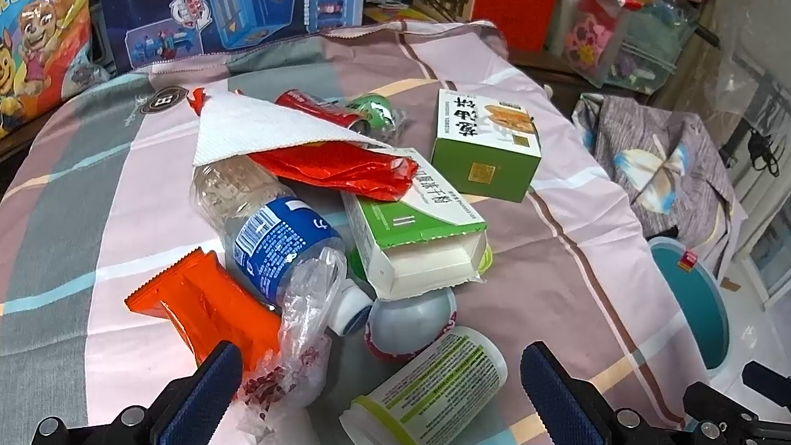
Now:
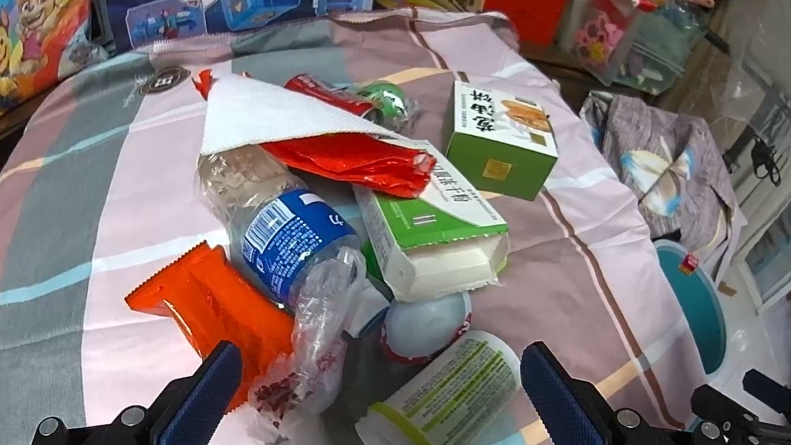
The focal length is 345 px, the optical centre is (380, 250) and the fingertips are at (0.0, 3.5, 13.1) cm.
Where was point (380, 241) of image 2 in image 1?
[363, 243]
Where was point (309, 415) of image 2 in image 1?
[294, 408]
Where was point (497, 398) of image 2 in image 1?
[479, 392]
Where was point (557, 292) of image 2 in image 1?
[546, 291]
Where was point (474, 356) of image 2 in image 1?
[455, 351]
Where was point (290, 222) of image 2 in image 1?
[276, 227]
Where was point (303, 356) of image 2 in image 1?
[288, 352]
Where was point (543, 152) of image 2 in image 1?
[526, 153]
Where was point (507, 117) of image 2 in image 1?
[491, 121]
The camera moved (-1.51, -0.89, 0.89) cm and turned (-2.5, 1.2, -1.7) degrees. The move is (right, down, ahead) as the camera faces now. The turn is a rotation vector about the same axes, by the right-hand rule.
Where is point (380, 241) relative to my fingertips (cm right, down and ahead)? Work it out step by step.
Same point in image 1: (363, 243)
Lens distortion: small
Corrected for the turn = (363, 243) rotated by (2.5, -1.2, 1.7) degrees = (356, 227)
Shift in x = 356 - 380 = -24 px
Pixels from centre = 356 - 380 = -24 px
Depth = (focal length · move right - pixels from centre · move ahead) / shift = (345 · (-1.51) - (-24) · 0.89) / (-24) = (-520.95 - (-21.36)) / (-24) = -499.59 / (-24) = 20.8 cm
Right of the camera = (x - centre x) · depth / focal length = (380 - 380) · 20.8 / 345 = 0.0 cm
Down from the camera = (y - centre y) · depth / focal length = (241 - 250) · 20.8 / 345 = -0.5 cm
From the fingertips = (right, down, depth) - fingertips = (0.0, -0.5, 20.8) - (0.0, 3.5, 13.1) = (0.0, -4.0, 7.7) cm
Between the fingers? no
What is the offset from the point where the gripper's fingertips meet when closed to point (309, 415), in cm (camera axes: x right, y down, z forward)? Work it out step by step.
Same point in image 1: (294, 408)
Lens distortion: noticeable, but triangulation still works here
Corrected for the turn = (294, 408) rotated by (2.5, -1.2, 1.7) degrees = (284, 388)
Shift in y = 388 - 415 = -27 px
Pixels from centre = 388 - 250 = 138 px
Depth = (focal length · move down - pixels from centre · move ahead) / shift = (345 · (-0.89) - 138 · 0.89) / (-27) = (-307.05 - 122.82) / (-27) = -429.87 / (-27) = 15.9 cm
Right of the camera ≈ -3.6 cm
Down from the camera ≈ 8.4 cm
From the fingertips = (right, down, depth) - fingertips = (-3.6, 8.4, 15.9) - (0.0, 3.5, 13.1) = (-3.6, 4.9, 2.8) cm
Between the fingers? no
